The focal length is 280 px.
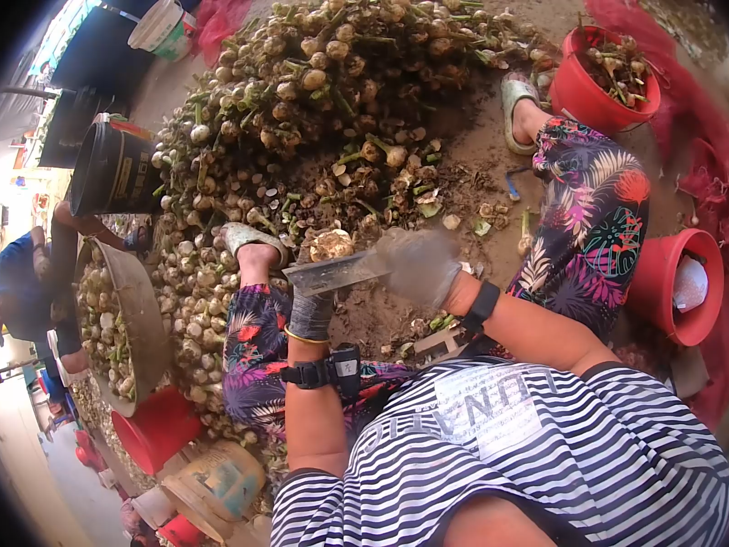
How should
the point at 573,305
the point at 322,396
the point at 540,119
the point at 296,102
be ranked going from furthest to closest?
the point at 296,102 → the point at 540,119 → the point at 322,396 → the point at 573,305

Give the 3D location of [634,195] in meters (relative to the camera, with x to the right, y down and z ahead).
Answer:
(0.291, -0.089, 0.189)

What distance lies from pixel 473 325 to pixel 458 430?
0.414ft

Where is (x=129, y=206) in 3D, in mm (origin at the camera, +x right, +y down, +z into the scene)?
(-959, -275, 816)

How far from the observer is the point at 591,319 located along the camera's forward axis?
0.844 ft

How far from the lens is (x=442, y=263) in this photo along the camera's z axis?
65.1cm

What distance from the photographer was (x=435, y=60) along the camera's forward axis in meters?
0.500

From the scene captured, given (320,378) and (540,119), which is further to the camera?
(540,119)

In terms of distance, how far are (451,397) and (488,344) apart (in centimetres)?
14.7

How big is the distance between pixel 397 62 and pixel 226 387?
2.593ft

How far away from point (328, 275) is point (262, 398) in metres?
0.291

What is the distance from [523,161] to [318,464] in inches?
29.35

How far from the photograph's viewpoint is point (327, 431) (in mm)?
324

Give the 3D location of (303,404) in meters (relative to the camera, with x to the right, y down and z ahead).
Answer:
(-0.083, 0.169, 0.333)

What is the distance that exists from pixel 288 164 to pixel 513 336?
717mm

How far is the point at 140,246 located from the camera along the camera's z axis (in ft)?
3.024

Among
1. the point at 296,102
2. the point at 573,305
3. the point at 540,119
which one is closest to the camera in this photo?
the point at 573,305

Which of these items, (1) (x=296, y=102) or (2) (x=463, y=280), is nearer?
(2) (x=463, y=280)

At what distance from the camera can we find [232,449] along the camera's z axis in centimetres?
84.0

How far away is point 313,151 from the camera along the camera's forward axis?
0.719 metres

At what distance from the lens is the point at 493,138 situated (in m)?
0.590

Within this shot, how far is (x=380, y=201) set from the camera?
66.8 centimetres

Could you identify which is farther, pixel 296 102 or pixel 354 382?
pixel 296 102
